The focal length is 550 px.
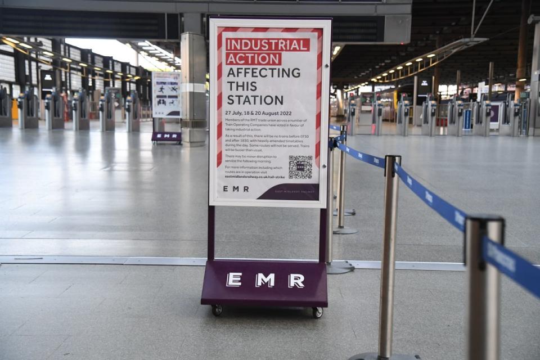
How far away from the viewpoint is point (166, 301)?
320 cm

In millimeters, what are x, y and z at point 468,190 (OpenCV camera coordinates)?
(2555, 141, 7039)

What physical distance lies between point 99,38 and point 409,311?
11.5m

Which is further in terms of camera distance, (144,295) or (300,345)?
(144,295)

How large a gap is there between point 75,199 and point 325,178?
157 inches

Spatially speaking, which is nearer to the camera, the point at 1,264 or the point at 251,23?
the point at 251,23

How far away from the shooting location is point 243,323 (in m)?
2.94

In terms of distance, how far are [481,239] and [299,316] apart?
1898 mm

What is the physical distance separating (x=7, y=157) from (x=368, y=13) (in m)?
8.06

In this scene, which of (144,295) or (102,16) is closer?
(144,295)

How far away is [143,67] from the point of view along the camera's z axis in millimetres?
54375

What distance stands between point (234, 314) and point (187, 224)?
7.06 ft

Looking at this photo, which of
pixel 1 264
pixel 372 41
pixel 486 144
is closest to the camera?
pixel 1 264

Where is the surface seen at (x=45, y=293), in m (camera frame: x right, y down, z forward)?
(-1.34, 0.68, 3.28)

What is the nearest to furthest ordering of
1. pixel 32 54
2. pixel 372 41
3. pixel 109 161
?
1. pixel 109 161
2. pixel 372 41
3. pixel 32 54

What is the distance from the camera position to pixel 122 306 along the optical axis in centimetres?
310

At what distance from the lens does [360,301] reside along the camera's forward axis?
3234 millimetres

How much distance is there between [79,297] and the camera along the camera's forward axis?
3.22 meters

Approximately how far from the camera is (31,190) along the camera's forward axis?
6.75 meters

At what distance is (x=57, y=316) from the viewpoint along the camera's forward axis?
2953 mm

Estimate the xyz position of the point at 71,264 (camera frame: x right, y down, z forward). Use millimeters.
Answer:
(-1396, 590, 3846)

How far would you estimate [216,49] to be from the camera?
9.96 ft

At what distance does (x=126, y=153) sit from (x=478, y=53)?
38.8 meters
